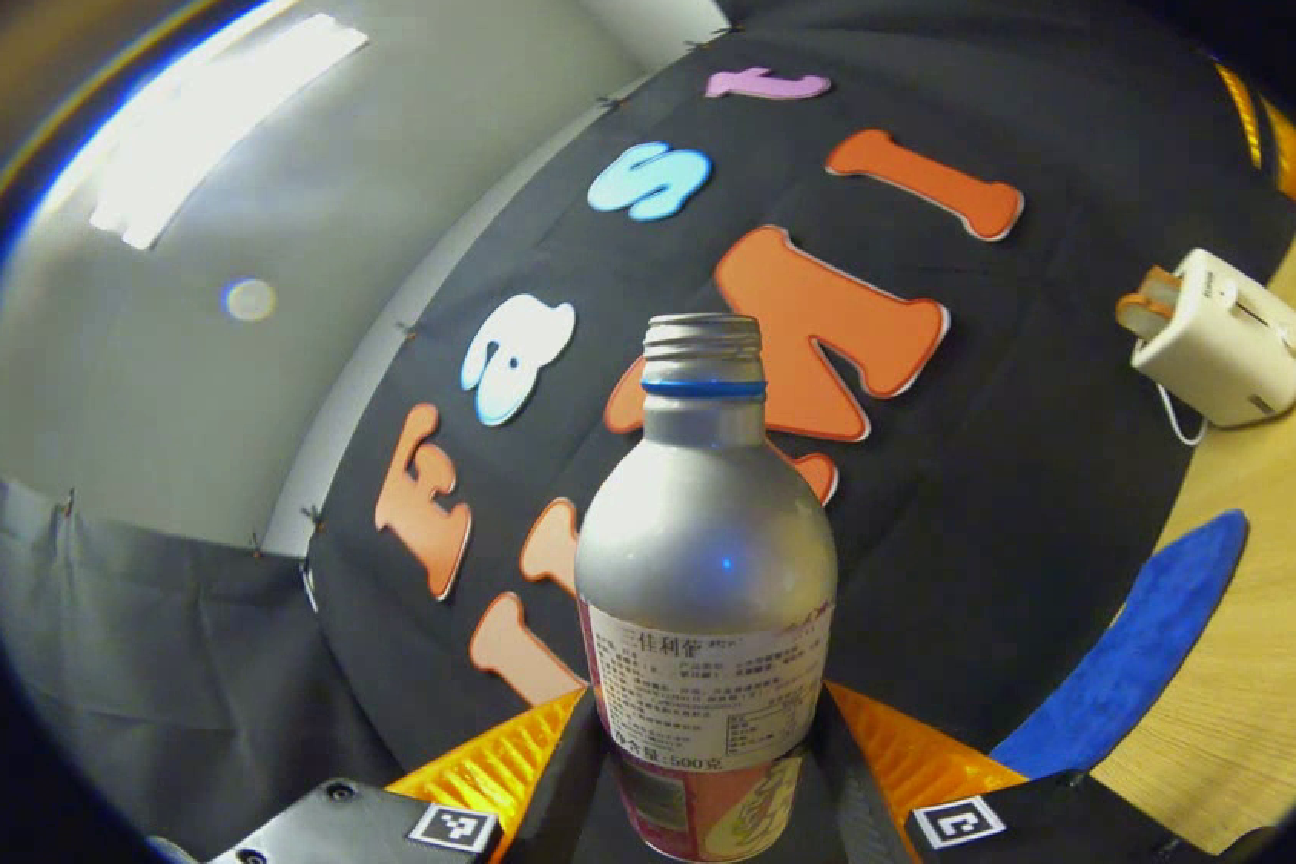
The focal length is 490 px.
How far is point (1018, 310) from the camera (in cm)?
43.2
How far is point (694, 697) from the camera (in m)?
0.093
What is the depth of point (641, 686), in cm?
9.6
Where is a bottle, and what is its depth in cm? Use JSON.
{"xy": [707, 573], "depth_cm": 8.7}
